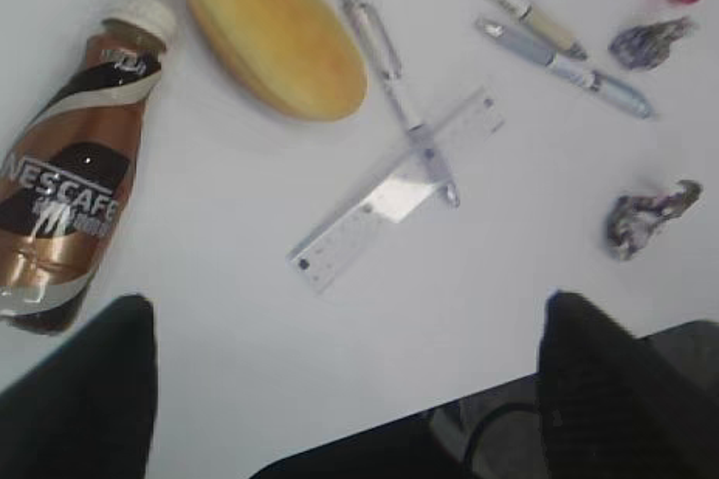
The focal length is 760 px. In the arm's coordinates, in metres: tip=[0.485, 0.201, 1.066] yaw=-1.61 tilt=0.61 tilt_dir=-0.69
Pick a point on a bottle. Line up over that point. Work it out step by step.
Bottle: at (41, 234)
Where the gripper would land: (113, 264)
Gap right in the picture ≈ -0.038 m
Gap up in the picture ≈ 0.016 m
Picture right, in the arm's axes = (cos(yaw), sin(yaw)) = (cos(-1.61), sin(-1.61)) = (-0.039, -0.999)
Picture up, in the arm's axes = (-sin(yaw), cos(yaw)) = (0.999, -0.039)
Move = gap right × picture right + gap up × picture up = -0.038 × (-0.039, -0.999) + 0.016 × (0.999, -0.039) = (0.017, 0.037) m
Goal = tip + move = (0.485, 0.201) + (0.017, 0.037) = (0.502, 0.238) m
Distance to move = √(0.017² + 0.037²) = 0.041 m
Lined up already (within 0.02 m)? 0.041 ≥ 0.02, so no
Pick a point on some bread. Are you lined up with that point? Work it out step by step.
Bread: at (267, 25)
Where the gripper would land: (113, 264)
Gap right in the picture ≈ 0.058 m
Gap up in the picture ≈ 0.116 m
Picture right, in the arm's axes = (cos(yaw), sin(yaw)) = (cos(-1.61), sin(-1.61)) = (-0.039, -0.999)
Picture up, in the arm's axes = (-sin(yaw), cos(yaw)) = (0.999, -0.039)
Move = gap right × picture right + gap up × picture up = 0.058 × (-0.039, -0.999) + 0.116 × (0.999, -0.039) = (0.114, -0.062) m
Goal = tip + move = (0.485, 0.201) + (0.114, -0.062) = (0.599, 0.139) m
Distance to move = √(0.114² + (-0.062)²) = 0.130 m
Lined up (within 0.02 m)? 0.130 ≥ 0.02, so no
